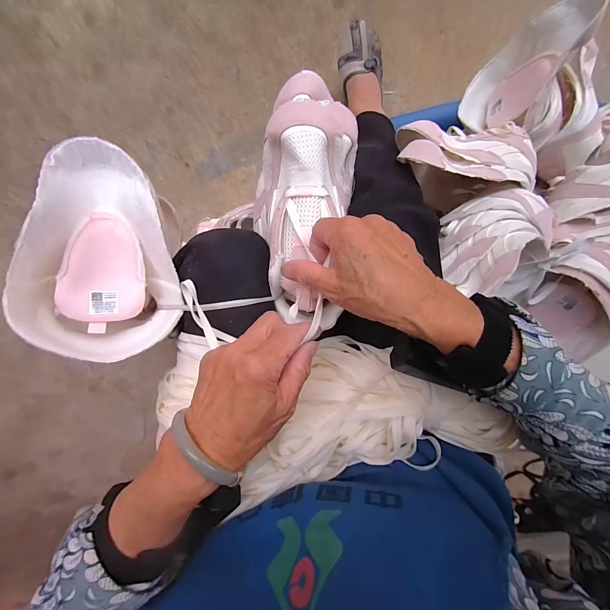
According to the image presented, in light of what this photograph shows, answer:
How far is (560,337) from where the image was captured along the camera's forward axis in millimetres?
512

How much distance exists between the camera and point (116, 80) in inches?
27.56

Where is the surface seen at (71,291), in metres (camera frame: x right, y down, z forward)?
(-0.237, -0.016, 0.329)

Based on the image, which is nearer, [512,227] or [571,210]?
[512,227]

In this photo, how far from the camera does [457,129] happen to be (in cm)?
50.6

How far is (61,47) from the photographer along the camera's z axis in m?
0.689

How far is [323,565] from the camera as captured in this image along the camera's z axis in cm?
22.9

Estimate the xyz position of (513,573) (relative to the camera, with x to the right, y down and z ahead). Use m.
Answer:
(0.141, 0.178, 0.223)

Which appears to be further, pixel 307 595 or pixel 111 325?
pixel 111 325

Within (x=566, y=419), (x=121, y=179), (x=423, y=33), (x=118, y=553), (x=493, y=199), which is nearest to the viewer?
(x=566, y=419)

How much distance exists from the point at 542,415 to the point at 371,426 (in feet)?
0.463

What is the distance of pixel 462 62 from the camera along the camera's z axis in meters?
0.664

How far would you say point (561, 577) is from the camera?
22.3 centimetres

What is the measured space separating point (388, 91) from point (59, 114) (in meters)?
0.753

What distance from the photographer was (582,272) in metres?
0.406

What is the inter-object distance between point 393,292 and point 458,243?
0.811 feet

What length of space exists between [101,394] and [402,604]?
803mm

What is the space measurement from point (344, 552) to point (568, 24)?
0.651m

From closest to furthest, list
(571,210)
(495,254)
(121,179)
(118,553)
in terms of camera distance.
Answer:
(118,553)
(121,179)
(495,254)
(571,210)

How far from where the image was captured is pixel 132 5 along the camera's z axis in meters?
0.677

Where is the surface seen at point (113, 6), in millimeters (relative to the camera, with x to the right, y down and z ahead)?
(-440, -692, 683)

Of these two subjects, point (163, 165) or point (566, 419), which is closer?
point (566, 419)

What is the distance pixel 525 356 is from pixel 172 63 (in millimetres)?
878
